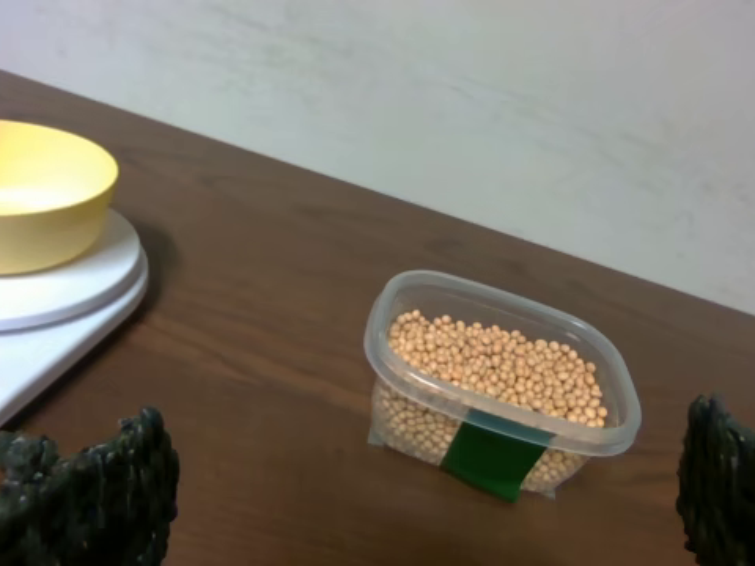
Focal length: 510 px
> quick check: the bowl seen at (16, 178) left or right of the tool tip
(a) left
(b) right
a
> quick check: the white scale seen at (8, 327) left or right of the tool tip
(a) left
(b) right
a
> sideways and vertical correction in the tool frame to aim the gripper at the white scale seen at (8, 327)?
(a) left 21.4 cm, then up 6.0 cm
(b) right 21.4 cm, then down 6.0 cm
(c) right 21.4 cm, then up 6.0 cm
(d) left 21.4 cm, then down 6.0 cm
d
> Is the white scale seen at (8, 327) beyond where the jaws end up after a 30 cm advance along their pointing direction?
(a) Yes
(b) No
b
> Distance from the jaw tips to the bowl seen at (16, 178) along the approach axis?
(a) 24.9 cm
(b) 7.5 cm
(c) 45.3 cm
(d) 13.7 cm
a
